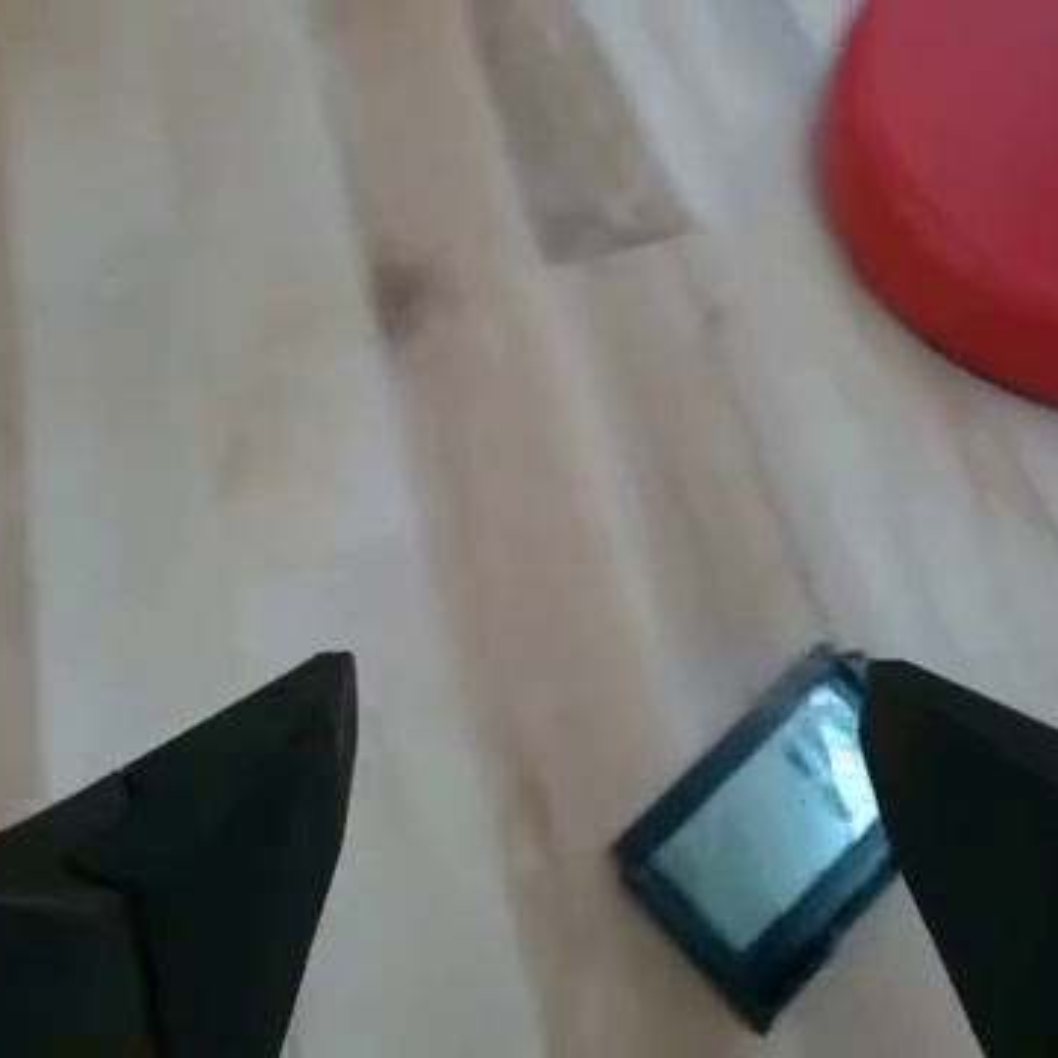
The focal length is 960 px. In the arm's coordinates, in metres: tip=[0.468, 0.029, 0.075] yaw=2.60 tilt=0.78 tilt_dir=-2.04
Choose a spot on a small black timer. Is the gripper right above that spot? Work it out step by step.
Small black timer: pixel (753, 865)
Spot straight below the gripper: (612, 806)
Gap right in the image ≈ 0.025 m
Gap up in the image ≈ -0.012 m
Image right, in the arm's axes = (cos(yaw), sin(yaw)) = (cos(2.60), sin(2.60)) = (-0.857, 0.516)
Image up, in the arm's axes = (-sin(yaw), cos(yaw)) = (-0.516, -0.857)
Move = gap right × image right + gap up × image up = 0.025 × (-0.857, 0.516) + (-0.012) × (-0.516, -0.857) = (-0.015, 0.023) m
Target = tip + move = (0.468, 0.029) + (-0.015, 0.023) = (0.453, 0.052) m
Distance to move = √((-0.015)² + 0.023²) = 0.027 m
Lined up (within 0.02 m)? 0.027 ≥ 0.02, so no
